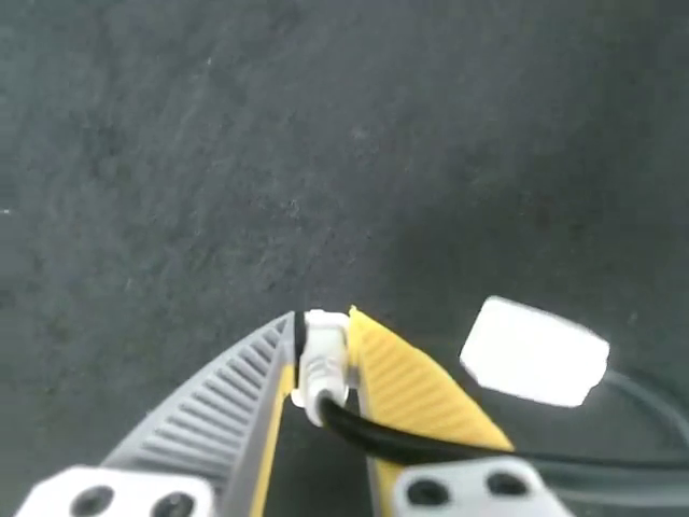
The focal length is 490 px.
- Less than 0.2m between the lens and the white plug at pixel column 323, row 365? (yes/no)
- yes
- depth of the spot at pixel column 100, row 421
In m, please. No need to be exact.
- approx. 0.19m
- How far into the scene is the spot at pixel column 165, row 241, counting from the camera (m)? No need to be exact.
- approx. 0.17m
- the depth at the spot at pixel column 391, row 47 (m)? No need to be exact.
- approx. 0.16m
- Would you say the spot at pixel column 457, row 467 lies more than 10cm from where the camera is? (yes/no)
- no
